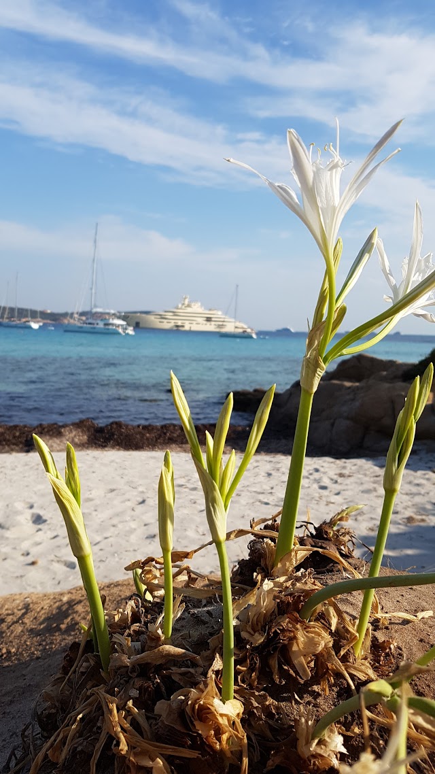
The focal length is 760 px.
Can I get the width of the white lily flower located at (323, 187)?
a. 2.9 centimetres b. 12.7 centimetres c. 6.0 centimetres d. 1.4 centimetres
b
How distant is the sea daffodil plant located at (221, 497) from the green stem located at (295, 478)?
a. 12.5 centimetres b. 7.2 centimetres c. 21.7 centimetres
b
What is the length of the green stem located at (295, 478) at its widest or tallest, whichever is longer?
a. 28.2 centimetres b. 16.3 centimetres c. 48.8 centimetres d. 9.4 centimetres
b
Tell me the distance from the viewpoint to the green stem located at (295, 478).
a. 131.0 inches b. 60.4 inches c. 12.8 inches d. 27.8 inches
d
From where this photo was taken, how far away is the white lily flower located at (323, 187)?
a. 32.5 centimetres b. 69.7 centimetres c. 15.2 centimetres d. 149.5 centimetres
b
